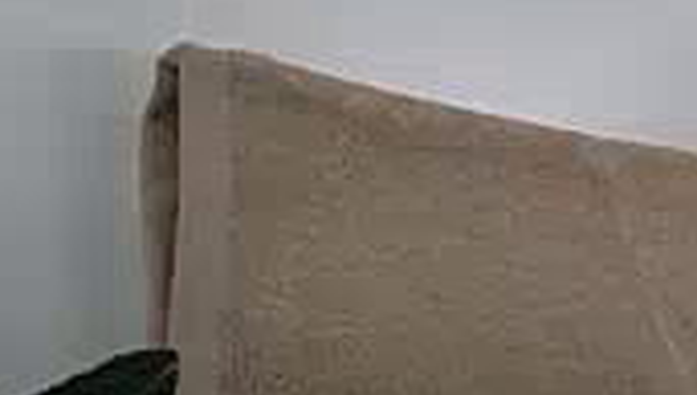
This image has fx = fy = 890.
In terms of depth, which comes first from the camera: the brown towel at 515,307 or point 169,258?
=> point 169,258
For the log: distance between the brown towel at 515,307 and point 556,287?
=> 0.025 meters
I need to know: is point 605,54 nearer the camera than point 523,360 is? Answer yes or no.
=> no
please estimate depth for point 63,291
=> 0.262 meters
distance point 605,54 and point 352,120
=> 0.194 meters
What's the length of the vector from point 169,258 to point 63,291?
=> 0.029 meters
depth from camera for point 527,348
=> 0.325 meters
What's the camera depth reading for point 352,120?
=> 0.327 meters
